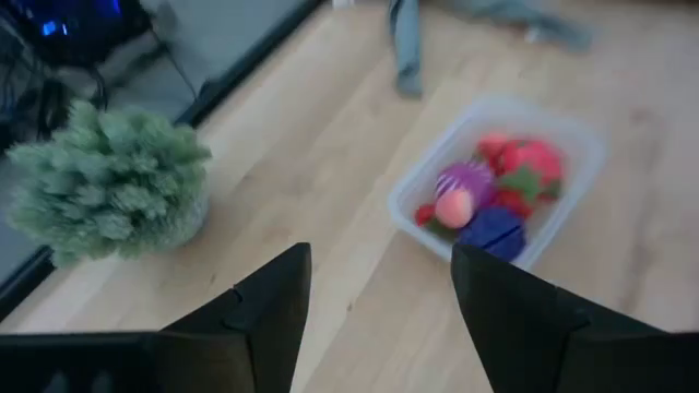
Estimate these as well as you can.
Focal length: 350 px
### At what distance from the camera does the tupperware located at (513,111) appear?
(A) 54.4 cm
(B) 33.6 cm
B

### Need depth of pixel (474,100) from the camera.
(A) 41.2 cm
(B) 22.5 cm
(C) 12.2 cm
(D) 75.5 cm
A

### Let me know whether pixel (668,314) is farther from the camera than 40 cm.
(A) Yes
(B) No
B

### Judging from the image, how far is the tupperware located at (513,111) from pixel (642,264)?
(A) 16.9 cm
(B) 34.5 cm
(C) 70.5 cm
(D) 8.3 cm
A

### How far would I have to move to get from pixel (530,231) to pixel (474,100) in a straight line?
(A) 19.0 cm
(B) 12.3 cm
A

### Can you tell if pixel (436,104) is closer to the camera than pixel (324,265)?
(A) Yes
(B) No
B

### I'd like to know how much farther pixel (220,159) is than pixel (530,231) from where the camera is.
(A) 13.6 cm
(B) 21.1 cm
A

